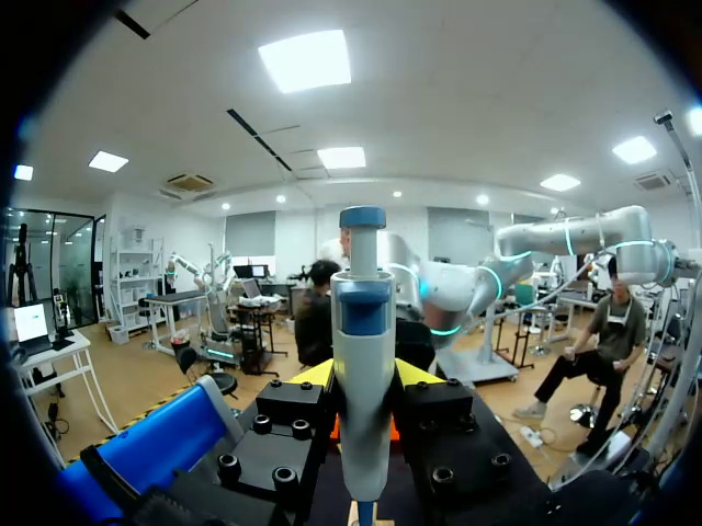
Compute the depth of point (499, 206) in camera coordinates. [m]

4.72

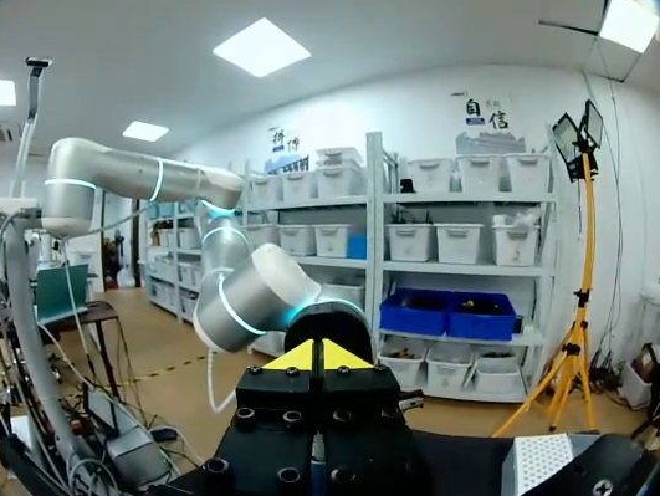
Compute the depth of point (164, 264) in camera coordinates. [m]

3.16

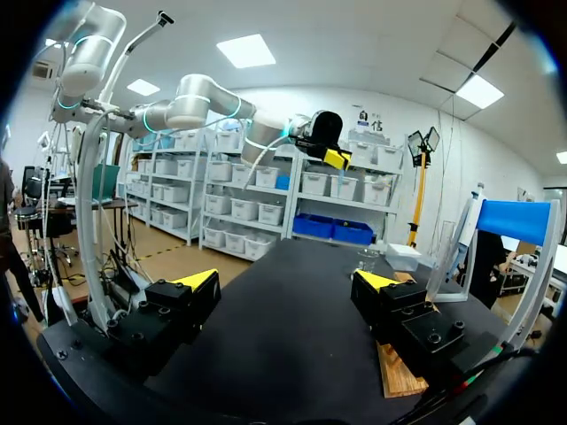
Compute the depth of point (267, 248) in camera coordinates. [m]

2.09

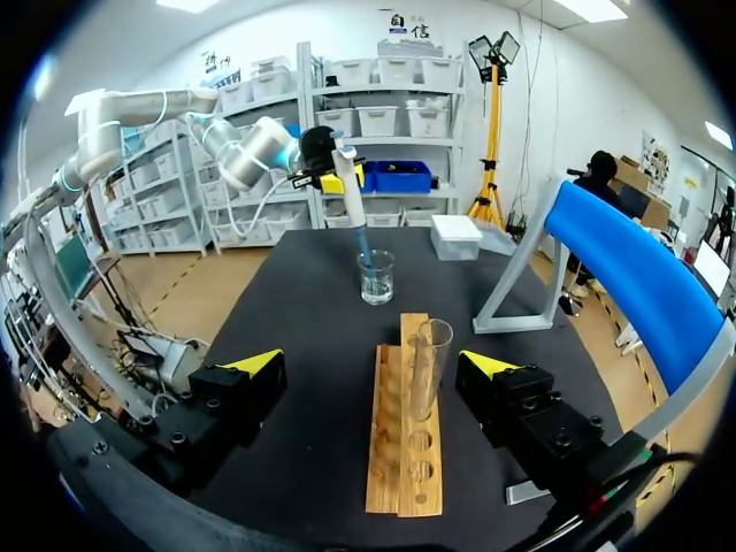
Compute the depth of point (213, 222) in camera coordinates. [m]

2.07

